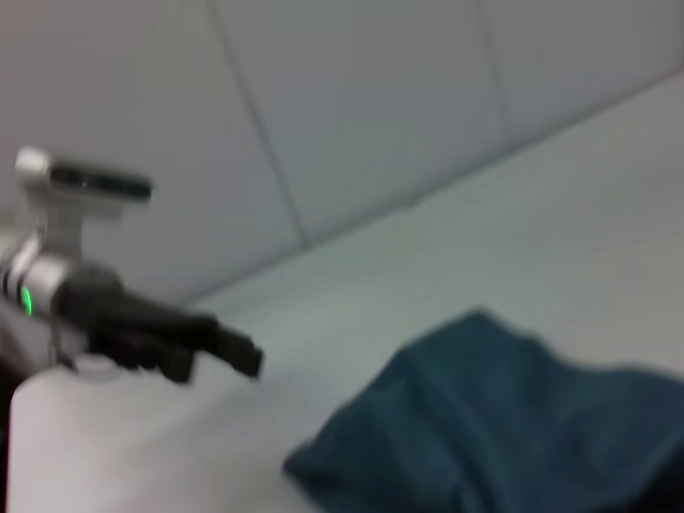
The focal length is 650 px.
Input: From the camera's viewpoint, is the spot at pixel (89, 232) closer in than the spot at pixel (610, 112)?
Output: yes
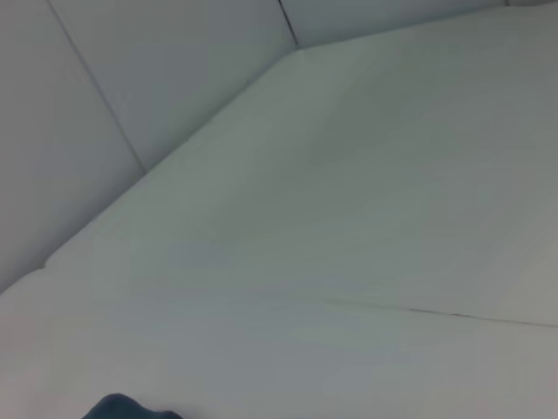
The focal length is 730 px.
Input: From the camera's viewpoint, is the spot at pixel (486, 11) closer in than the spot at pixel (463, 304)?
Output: no
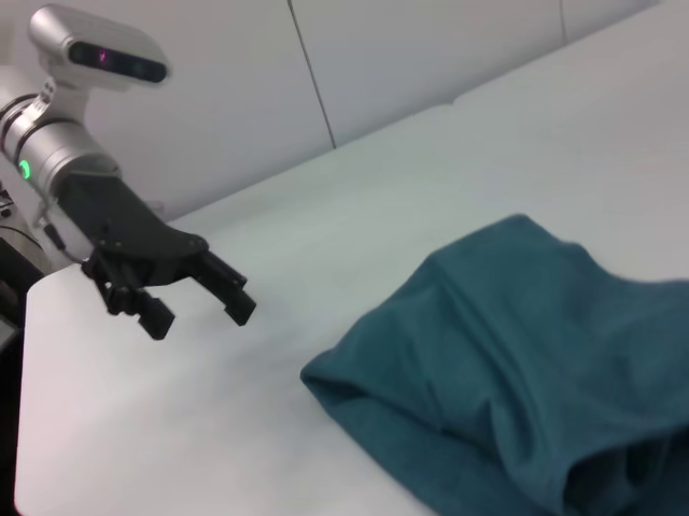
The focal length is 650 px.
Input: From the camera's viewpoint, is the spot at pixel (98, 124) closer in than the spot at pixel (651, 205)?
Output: no
